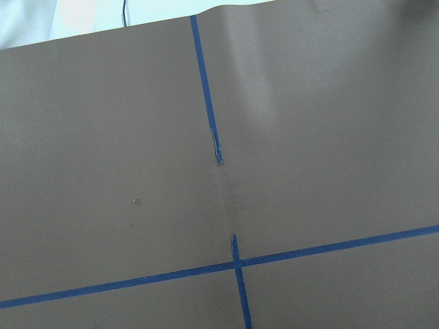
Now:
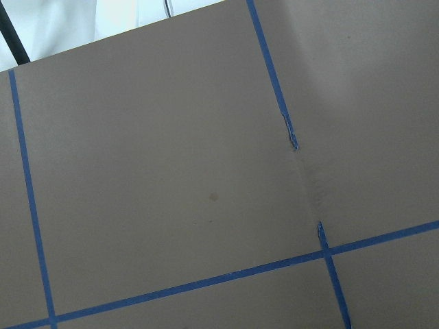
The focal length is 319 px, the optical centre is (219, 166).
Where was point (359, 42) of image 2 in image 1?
[289, 71]
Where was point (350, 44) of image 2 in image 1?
[280, 72]
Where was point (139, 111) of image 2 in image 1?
[77, 113]
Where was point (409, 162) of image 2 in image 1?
[320, 185]
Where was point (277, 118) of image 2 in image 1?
[206, 133]
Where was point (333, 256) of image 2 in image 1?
[242, 268]
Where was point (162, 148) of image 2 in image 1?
[95, 151]
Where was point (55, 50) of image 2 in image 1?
[10, 45]
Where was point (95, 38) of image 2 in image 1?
[49, 38]
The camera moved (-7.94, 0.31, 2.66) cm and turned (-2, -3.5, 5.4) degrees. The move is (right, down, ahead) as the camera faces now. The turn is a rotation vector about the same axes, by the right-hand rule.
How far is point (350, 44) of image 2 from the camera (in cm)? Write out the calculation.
In image 1: (280, 72)
Lens distortion: small
Without the rotation = (280, 72) rotated by (2, 3.5, -5.4) degrees = (291, 52)
Shift in x = 291 - 350 = -59 px
Pixels from centre = 291 - 219 = 72 px
Depth = (focal length * move right - pixels from centre * move ahead) / shift = (319 * (-7.94) - 72 * 2.66) / (-59) = (-2532.86 - 191.52) / (-59) = -2724.38 / (-59) = 46.2 cm
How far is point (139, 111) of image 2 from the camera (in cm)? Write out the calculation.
In image 1: (77, 113)
Lens distortion: small
Without the rotation = (77, 113) rotated by (2, 3.5, -5.4) degrees = (94, 115)
Shift in x = 94 - 139 = -45 px
Pixels from centre = 94 - 219 = -125 px
Depth = (focal length * move right - pixels from centre * move ahead) / shift = (319 * (-7.94) - (-125) * 2.66) / (-45) = (-2532.86 - (-332.5)) / (-45) = -2200.36 / (-45) = 48.9 cm
